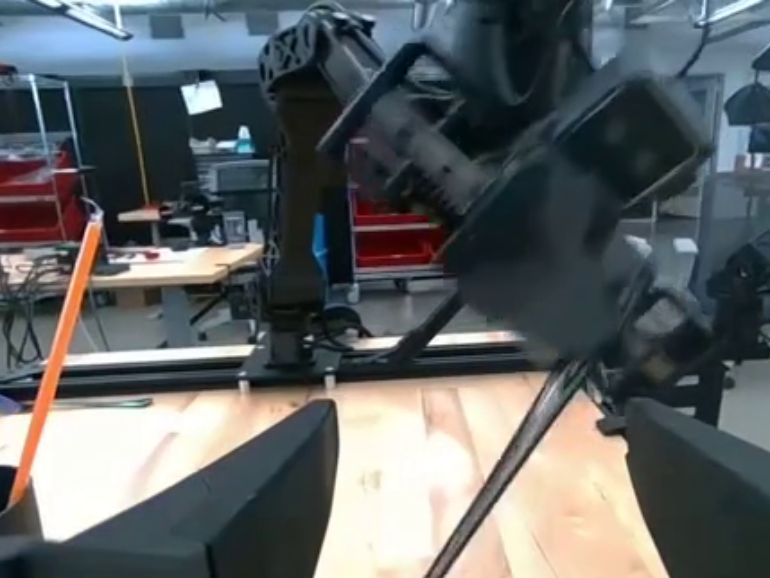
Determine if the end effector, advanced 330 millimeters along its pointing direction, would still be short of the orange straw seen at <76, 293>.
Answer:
no
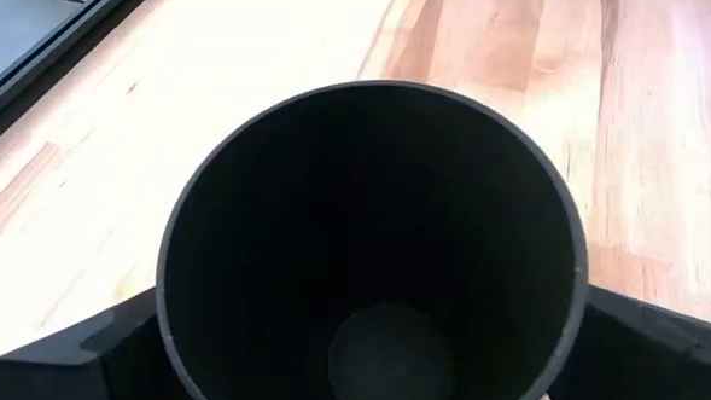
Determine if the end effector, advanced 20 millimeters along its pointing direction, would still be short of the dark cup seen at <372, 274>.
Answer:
yes
